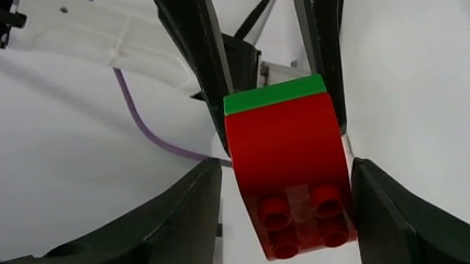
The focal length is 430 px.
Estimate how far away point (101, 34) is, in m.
0.432
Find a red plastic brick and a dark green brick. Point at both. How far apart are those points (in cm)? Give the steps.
Red plastic brick: at (287, 149), depth ~ 12.1 cm
Dark green brick: at (311, 84), depth ~ 13.3 cm
Difference in the image plane ~ 2.0 cm
Depth difference = 13.3 - 12.1 = 1.2 cm
Straight-line distance = sqrt(difference in the image plane**2 + depth difference**2) = sqrt(2.0**2 + 1.2**2) = 2.3 cm
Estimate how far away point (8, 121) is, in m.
1.084
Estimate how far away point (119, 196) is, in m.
1.401
